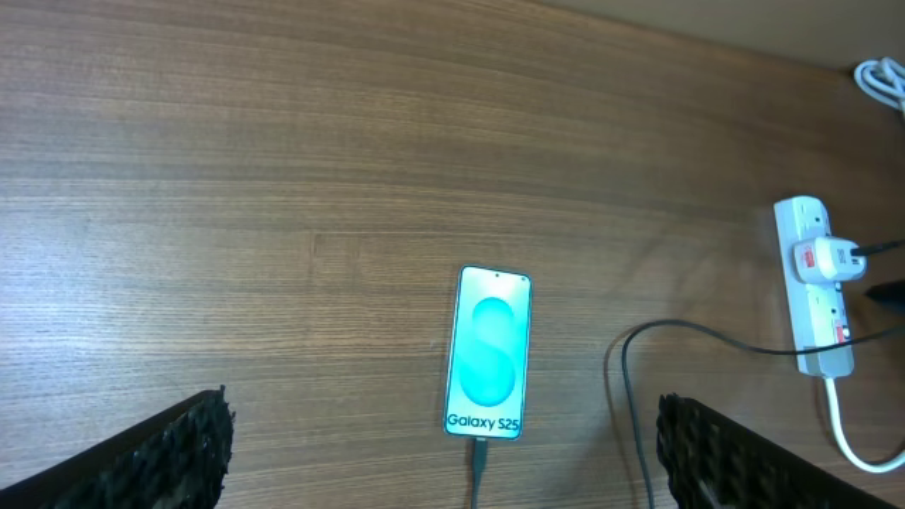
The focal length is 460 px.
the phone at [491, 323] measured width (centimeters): 7
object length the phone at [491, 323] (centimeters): 14
